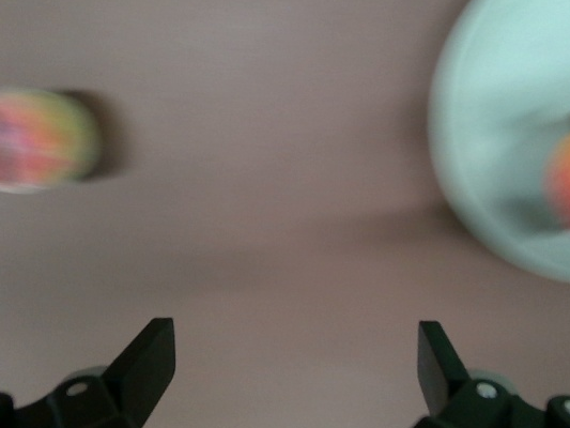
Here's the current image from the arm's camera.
1. How far left or right, up or down, and forward or back must the fingertips move to reach the green plate seen at column 564, row 32? Give it in centimeters.
15.8 to the right, 13.9 up, 10.6 forward
